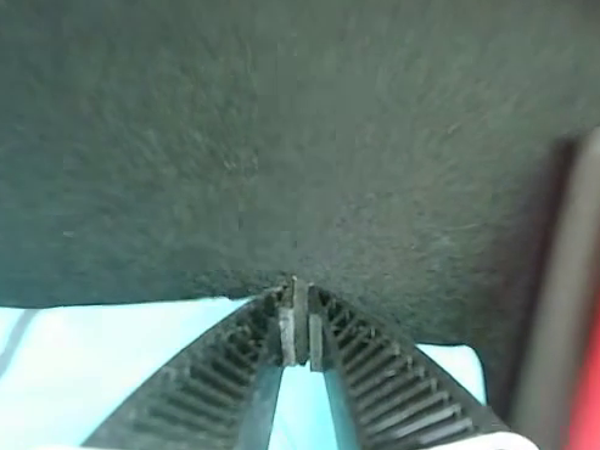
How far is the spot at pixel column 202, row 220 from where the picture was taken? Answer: 0.153 meters.
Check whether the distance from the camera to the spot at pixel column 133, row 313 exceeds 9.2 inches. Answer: No.
